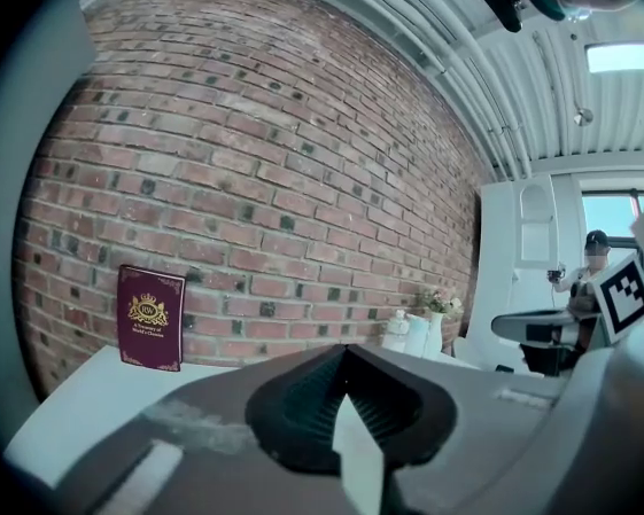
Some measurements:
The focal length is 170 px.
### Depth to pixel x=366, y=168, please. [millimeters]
557 millimeters

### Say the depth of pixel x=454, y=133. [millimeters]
892 millimeters

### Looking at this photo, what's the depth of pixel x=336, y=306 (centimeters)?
53.0 centimeters

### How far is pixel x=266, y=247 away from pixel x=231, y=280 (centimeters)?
12.0 centimeters

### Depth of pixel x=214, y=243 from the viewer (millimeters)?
381 millimeters

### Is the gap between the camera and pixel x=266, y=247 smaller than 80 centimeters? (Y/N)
Y

